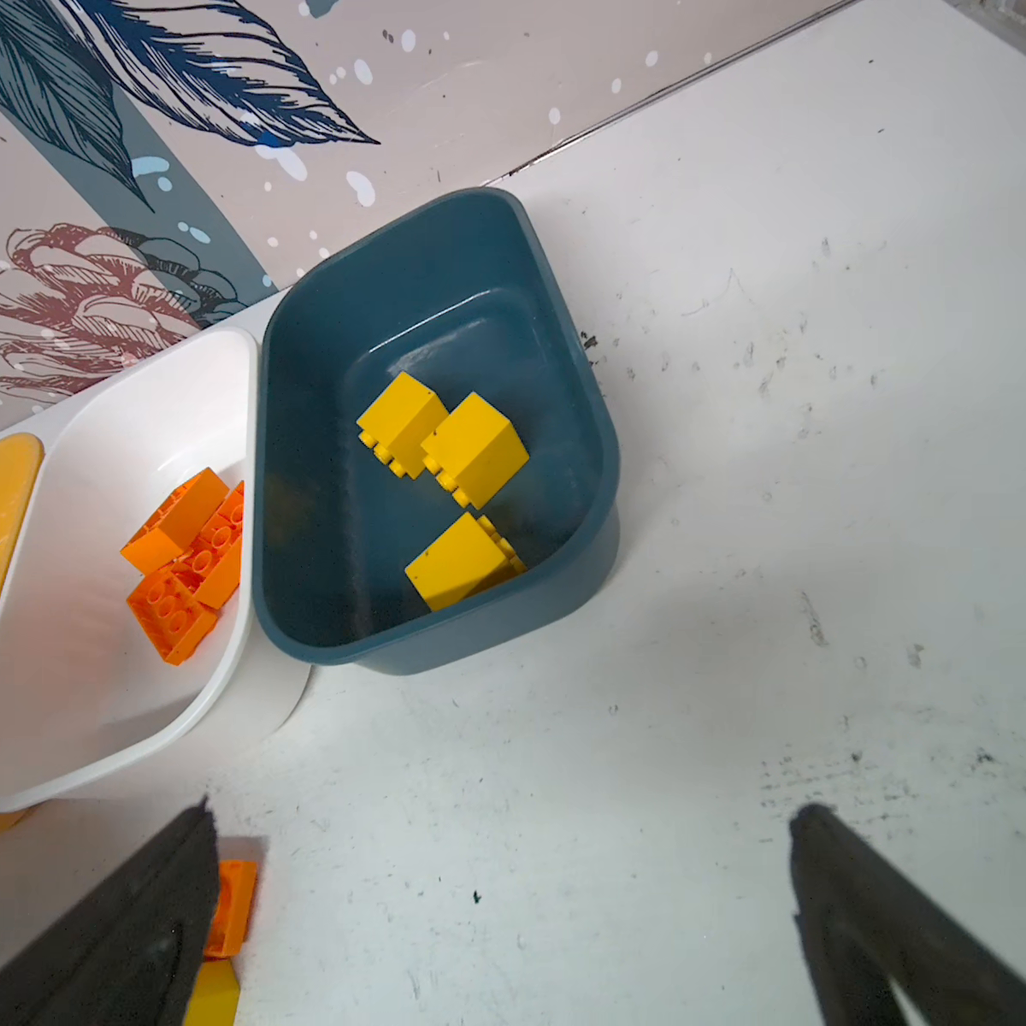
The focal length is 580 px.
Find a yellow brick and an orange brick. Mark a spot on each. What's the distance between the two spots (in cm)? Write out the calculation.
Yellow brick: pixel (401, 418), depth ≈ 30.9 cm
Orange brick: pixel (185, 510), depth ≈ 33.2 cm
Gap in the image plane ≈ 13.7 cm
Depth gap = 33.2 - 30.9 = 2.3 cm
Distance = sqrt(gap in the image plane^2 + depth gap^2) = sqrt(13.7^2 + 2.3^2) = 13.9 cm
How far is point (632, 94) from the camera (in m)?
0.448
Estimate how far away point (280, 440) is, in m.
0.303
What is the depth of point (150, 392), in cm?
38.3
